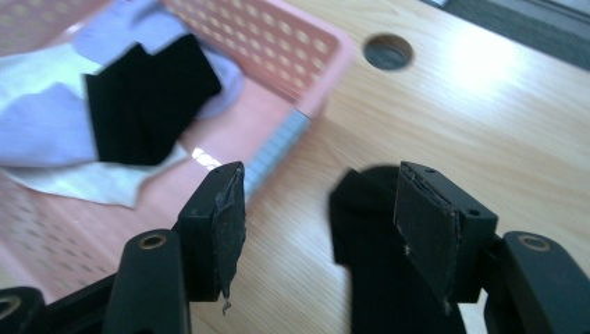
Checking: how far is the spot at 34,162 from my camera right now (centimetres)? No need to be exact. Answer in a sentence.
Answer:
Seen from the camera, the spot at 34,162 lies at a depth of 22 cm.
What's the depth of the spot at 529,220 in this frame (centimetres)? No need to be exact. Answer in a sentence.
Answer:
From where the picture was taken, the spot at 529,220 is about 23 cm away.
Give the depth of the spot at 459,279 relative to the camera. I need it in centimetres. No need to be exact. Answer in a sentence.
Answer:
The spot at 459,279 lies at roughly 7 cm from the camera.
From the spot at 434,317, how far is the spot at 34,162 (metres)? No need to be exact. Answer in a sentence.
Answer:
The distance from the spot at 434,317 to the spot at 34,162 is 0.30 m.
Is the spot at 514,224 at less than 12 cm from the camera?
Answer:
no
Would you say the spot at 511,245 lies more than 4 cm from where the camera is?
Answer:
yes
